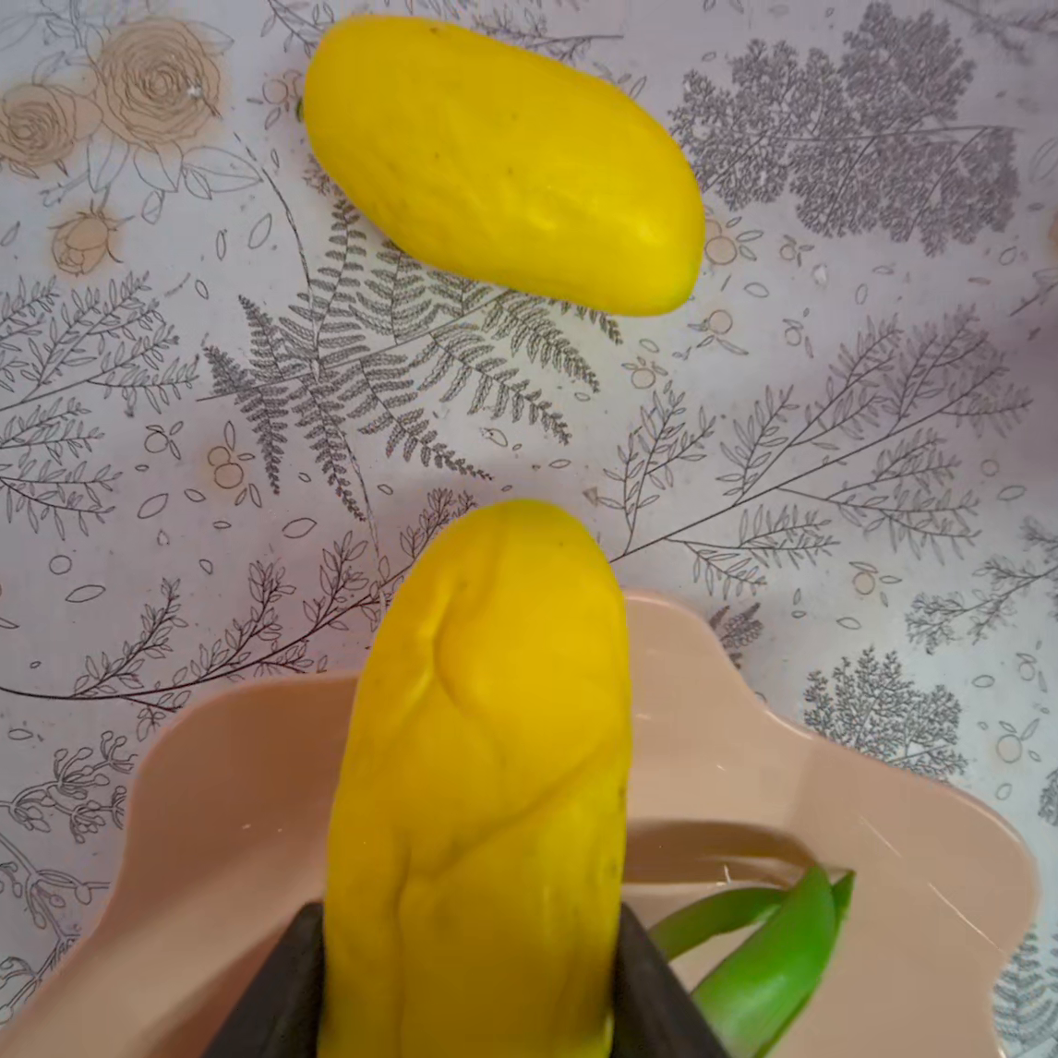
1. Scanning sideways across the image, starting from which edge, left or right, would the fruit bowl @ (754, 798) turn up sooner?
Right.
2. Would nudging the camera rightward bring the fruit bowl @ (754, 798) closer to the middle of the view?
Yes.
